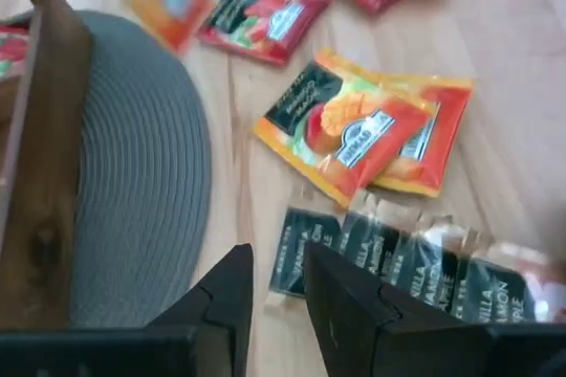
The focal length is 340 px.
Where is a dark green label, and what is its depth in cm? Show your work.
Position in the image: (316, 87)
Edges: (277, 125), (329, 72)
Size in the image = sqrt((329 - 277)**2 + (125 - 72)**2) = 74 px
Physical size ~ 4.3 cm
Distance from the camera = focal length * physical size / size in the image = 340 * 4.3 / 74 = 19.8 cm
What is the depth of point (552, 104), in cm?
16.6
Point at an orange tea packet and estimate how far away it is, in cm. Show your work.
Position in the image: (343, 119)
Edges: (299, 170), (381, 77)
Size in the image = sqrt((381 - 299)**2 + (170 - 77)**2) = 124 px
Physical size ~ 6.7 cm
Distance from the camera = focal length * physical size / size in the image = 340 * 6.7 / 124 = 18.4 cm
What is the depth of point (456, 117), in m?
0.162
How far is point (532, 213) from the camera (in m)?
0.150
